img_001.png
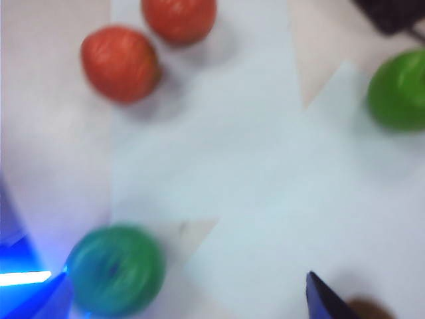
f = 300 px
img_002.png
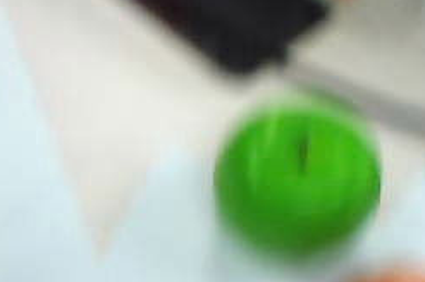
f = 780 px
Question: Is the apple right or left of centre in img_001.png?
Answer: Right.

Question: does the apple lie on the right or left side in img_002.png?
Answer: Right.

